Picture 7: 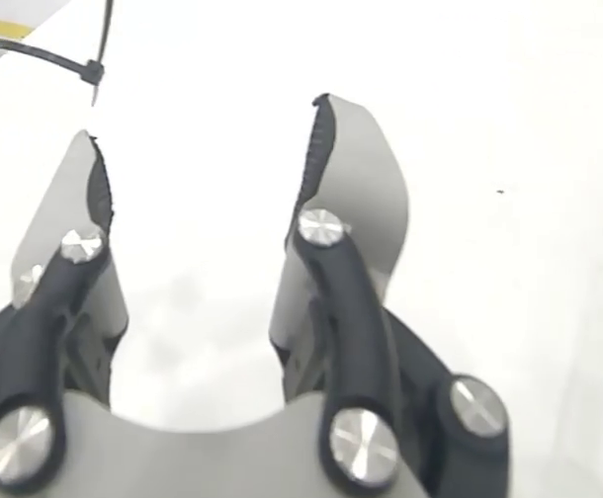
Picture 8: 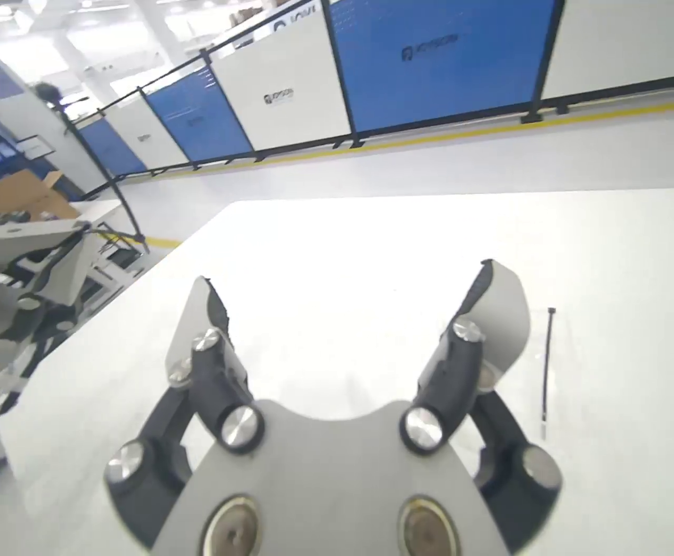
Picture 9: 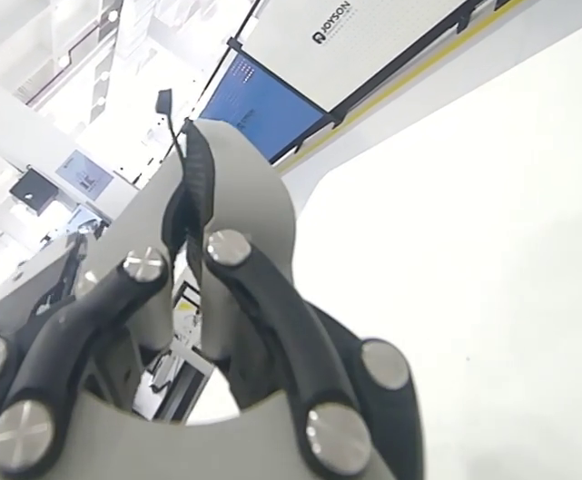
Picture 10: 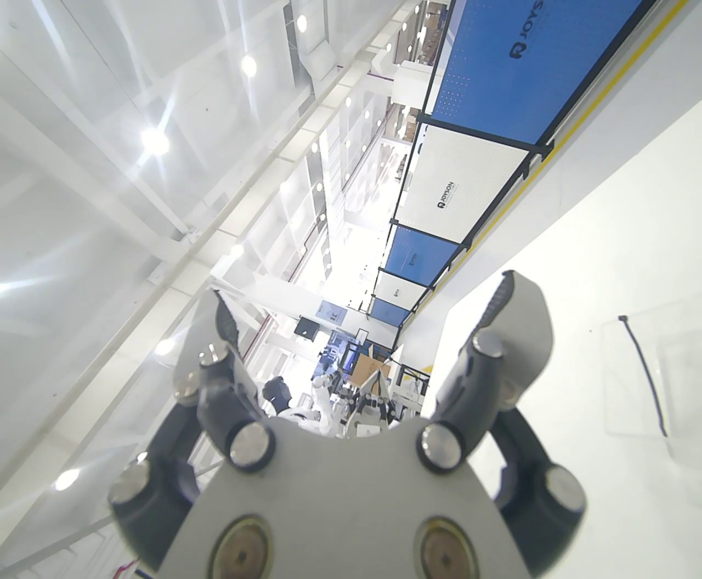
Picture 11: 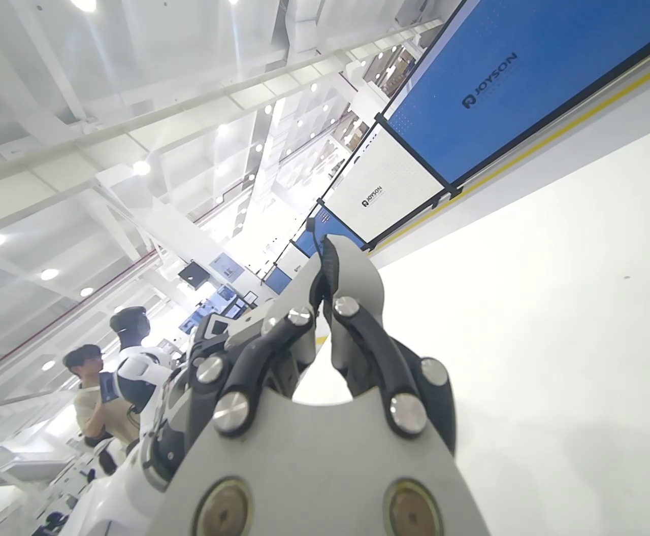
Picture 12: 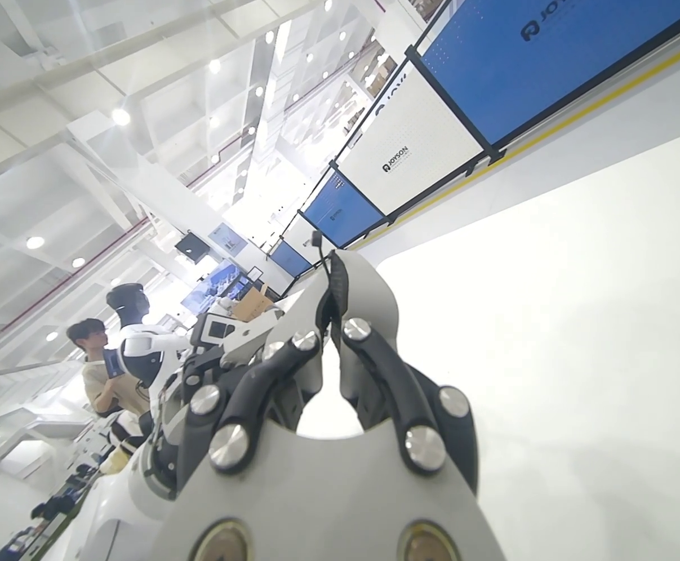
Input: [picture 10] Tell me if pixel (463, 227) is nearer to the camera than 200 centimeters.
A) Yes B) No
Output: B)
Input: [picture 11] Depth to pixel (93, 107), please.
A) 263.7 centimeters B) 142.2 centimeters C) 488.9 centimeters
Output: C)
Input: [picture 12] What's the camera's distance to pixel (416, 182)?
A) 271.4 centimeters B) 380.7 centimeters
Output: A)
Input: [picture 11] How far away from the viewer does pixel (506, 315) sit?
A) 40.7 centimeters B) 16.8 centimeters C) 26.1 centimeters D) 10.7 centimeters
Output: C)
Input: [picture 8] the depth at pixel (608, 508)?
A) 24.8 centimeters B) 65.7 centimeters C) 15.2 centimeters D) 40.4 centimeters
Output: C)
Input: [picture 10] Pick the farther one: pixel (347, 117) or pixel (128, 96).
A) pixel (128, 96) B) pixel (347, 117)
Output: B)
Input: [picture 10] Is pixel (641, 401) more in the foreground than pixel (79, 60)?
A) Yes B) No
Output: A)
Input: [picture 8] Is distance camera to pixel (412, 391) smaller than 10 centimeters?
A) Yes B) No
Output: B)
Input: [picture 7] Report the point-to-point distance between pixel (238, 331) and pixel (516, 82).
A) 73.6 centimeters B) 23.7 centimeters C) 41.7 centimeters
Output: B)
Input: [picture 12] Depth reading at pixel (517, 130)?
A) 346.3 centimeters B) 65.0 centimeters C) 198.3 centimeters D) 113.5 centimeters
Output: C)
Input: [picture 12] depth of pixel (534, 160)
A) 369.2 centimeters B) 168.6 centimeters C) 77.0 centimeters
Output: B)
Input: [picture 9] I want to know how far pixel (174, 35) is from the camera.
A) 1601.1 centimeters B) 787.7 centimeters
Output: B)
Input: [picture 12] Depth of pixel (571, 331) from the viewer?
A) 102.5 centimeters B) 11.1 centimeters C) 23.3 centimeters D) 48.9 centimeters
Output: C)
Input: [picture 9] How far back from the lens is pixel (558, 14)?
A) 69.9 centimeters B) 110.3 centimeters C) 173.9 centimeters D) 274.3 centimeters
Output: C)
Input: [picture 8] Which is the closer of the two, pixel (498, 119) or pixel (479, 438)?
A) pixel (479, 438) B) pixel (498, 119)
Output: A)
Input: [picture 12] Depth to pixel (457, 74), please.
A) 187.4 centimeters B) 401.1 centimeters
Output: A)
